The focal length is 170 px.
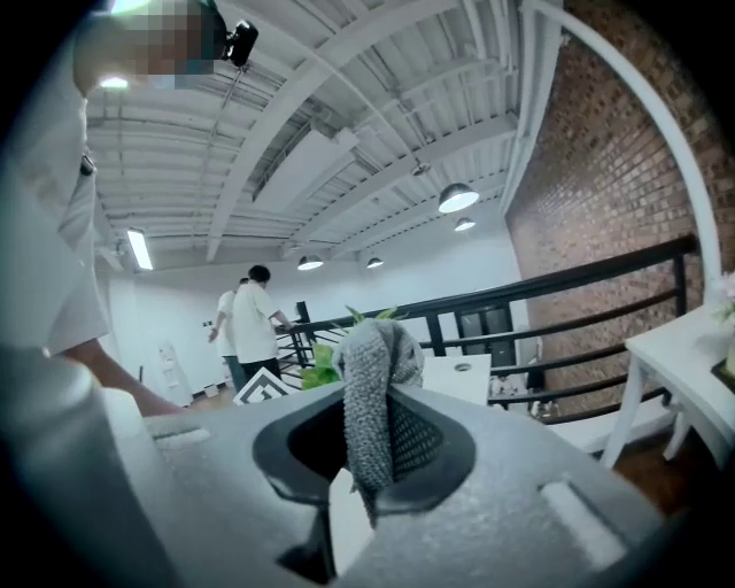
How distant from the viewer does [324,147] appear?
4.736 ft

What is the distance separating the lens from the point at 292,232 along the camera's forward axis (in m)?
3.844

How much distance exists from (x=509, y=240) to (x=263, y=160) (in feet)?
19.312

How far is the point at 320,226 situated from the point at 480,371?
3612 mm

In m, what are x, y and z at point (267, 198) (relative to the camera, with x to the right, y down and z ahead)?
(-1.363, -1.297, 1.950)

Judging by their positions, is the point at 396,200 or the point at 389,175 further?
the point at 396,200

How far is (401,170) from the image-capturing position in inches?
90.87

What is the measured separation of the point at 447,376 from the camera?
1.689 feet

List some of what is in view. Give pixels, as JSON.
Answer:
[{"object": "grey knitted cloth", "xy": [371, 391]}]

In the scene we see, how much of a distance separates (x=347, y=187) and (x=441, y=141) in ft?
5.558

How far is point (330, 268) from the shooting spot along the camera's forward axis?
17.704 ft

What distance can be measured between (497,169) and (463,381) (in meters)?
4.617

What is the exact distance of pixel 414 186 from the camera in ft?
10.557

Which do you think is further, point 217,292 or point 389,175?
point 217,292

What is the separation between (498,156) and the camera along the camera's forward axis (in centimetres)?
237.0

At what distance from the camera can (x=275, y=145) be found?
146.4 cm

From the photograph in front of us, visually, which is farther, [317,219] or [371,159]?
[317,219]

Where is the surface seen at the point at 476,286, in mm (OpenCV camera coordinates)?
(3282, -263, 4846)
